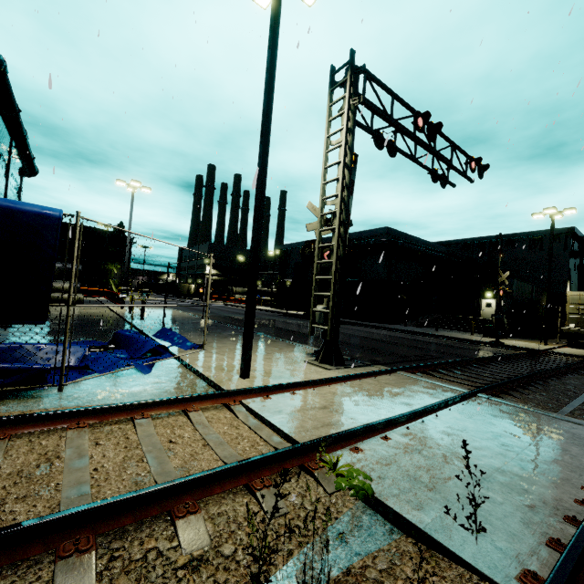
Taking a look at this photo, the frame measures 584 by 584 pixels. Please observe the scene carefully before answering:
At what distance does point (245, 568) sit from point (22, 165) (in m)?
47.6

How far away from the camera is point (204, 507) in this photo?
259cm

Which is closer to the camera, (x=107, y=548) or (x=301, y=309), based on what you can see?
(x=107, y=548)

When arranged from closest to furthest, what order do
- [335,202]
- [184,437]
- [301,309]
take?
[184,437] → [335,202] → [301,309]

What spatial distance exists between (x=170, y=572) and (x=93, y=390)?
4.51 metres

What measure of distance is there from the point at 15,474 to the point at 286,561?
8.79ft

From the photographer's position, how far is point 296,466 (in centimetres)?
340

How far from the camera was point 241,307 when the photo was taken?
49.7 metres

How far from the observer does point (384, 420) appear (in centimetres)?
439

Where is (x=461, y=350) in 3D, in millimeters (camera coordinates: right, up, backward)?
(9556, -3323, -16484)

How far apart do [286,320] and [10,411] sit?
24230 mm

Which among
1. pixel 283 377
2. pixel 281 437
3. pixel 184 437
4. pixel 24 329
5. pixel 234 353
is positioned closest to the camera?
pixel 184 437

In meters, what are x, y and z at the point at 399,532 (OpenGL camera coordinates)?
(0.96, -2.15, -2.61)

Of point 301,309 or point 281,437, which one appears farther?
point 301,309

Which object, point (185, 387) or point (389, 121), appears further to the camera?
point (389, 121)

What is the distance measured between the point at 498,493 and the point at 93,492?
4014mm

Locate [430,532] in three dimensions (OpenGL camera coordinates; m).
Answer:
(1.16, -2.02, -2.45)

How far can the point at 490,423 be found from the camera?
5020 millimetres

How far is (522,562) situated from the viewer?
2225mm

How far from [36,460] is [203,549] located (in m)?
2.18

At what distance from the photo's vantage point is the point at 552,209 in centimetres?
2066

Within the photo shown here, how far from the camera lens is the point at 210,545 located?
88.0 inches

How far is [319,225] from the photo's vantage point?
8727 mm
